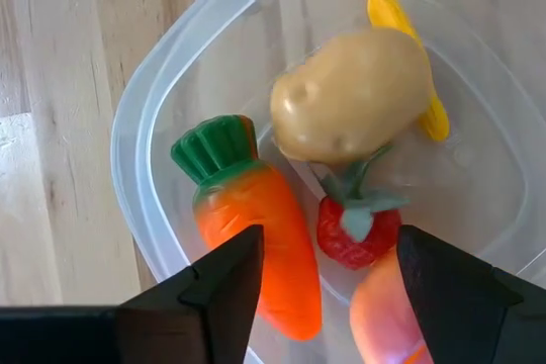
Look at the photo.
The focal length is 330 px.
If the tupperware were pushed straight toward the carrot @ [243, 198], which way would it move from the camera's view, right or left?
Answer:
left
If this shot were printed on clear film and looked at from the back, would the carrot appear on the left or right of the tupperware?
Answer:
right
